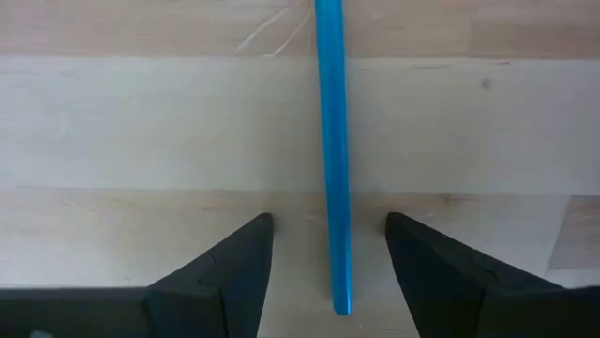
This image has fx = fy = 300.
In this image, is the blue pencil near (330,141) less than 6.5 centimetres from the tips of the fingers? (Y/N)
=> Y
